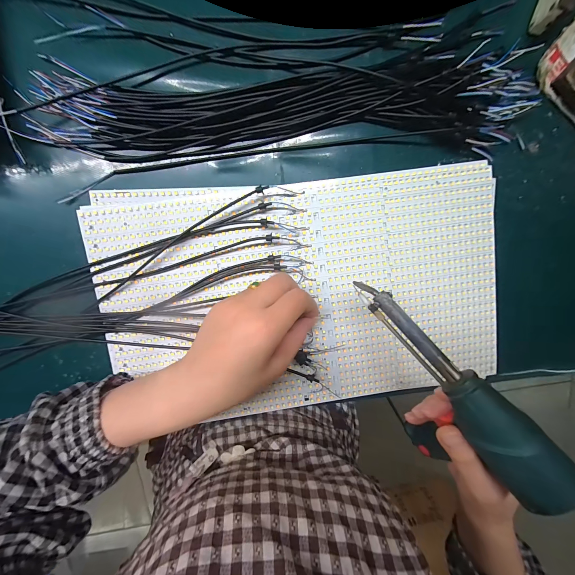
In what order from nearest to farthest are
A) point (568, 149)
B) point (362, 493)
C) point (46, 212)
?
point (362, 493)
point (568, 149)
point (46, 212)

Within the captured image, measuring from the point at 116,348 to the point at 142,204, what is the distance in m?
0.152

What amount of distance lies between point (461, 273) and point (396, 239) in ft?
0.278

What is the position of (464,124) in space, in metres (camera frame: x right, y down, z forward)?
(0.170, -0.157, 0.237)

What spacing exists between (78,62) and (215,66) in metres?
0.121

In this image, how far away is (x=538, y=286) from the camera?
0.972 feet

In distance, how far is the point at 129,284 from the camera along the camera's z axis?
25.1 cm

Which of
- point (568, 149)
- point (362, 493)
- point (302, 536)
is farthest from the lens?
point (568, 149)

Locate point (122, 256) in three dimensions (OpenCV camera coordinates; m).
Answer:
(-0.166, -0.031, 0.247)

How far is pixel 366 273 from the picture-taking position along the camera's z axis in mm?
266

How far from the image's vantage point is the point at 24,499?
0.175 metres

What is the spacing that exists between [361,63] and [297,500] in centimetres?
39.5

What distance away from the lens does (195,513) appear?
185mm

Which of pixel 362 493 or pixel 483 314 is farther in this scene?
pixel 483 314

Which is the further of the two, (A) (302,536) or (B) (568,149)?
(B) (568,149)

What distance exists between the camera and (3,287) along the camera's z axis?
27.1 centimetres

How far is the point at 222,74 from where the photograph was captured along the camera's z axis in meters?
0.237

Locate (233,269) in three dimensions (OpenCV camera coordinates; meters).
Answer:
(-0.056, -0.018, 0.255)

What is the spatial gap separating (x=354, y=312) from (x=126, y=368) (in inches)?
9.91

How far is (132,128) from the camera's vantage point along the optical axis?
228 millimetres

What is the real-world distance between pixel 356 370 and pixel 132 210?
11.49 inches

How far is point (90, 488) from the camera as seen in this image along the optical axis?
192 millimetres

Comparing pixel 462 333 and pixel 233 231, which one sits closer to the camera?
pixel 233 231
